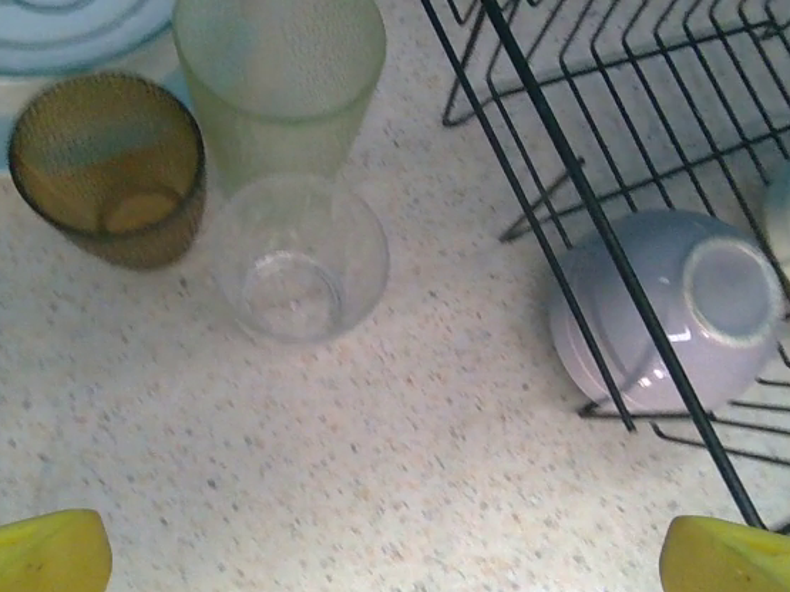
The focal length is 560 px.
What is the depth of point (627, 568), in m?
0.30
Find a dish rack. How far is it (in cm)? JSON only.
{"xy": [651, 103], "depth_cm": 37.3}
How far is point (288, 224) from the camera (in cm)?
28.0
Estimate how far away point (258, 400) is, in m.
0.29
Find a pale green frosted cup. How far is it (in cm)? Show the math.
Pixel: (281, 71)
Endpoints: (191, 96), (370, 96)
Size in pixels = 370 - 191 = 179 px
Real size ~ 6.7 cm
Depth = focal length * real size / size in pixels = 560 * 6.7 / 179 = 21.0 cm
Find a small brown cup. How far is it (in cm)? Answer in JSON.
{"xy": [107, 160], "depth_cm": 26.9}
